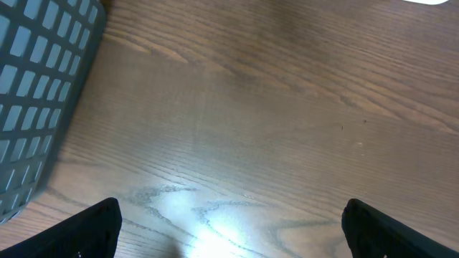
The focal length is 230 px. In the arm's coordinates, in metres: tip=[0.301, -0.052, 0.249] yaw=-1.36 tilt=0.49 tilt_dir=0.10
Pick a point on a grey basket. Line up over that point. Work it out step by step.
Grey basket: pixel (32, 93)
Spot straight below the gripper: (220, 155)
Error right in the image ~ -0.200 m
Error up in the image ~ 0.073 m
Image right, in the arm's axes = (cos(yaw), sin(yaw)) = (cos(-1.36), sin(-1.36)) = (0.209, -0.978)
Image up, in the arm's axes = (-sin(yaw), cos(yaw)) = (0.978, 0.209)
Move = error right * image right + error up * image up = -0.200 * (0.209, -0.978) + 0.073 * (0.978, 0.209) = (0.030, 0.211) m
New position = tip + move = (0.301, -0.052) + (0.030, 0.211) = (0.331, 0.159) m
Length of the move = sqrt(0.030**2 + 0.211**2) = 0.213 m
Lined up already (within 0.02 m)? 0.213 >= 0.02, so no
